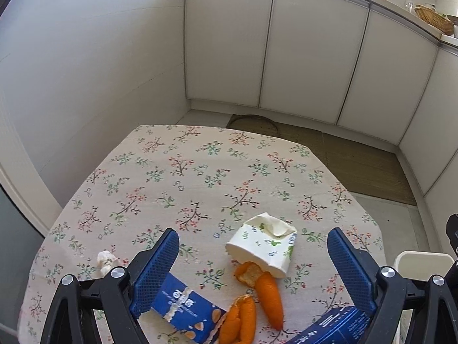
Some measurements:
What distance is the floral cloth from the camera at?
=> Around 13.8 inches.
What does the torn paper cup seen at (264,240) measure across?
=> Around 3.1 inches.
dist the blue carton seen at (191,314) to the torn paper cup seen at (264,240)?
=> Around 5.4 inches.
